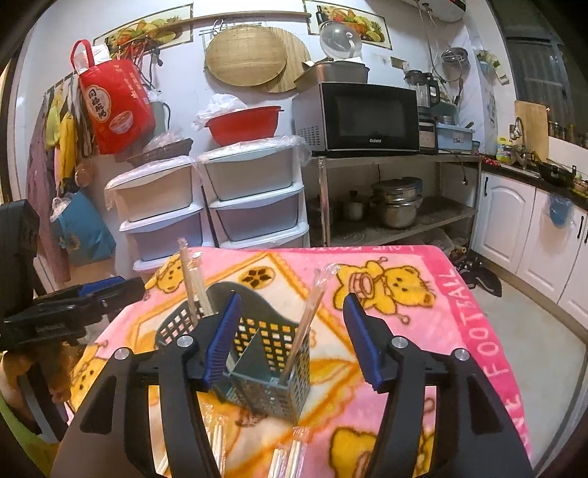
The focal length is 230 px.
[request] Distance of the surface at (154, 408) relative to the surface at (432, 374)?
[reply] 364 mm
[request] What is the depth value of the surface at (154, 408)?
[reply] 221 mm
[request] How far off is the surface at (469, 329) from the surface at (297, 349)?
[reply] 323 mm
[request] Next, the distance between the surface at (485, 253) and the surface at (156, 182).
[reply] 1895 mm
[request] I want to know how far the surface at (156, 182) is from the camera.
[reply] 640 mm
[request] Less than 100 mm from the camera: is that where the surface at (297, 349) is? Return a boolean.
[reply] false
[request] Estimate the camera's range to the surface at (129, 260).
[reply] 991 mm
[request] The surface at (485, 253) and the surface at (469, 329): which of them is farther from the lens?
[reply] the surface at (485, 253)
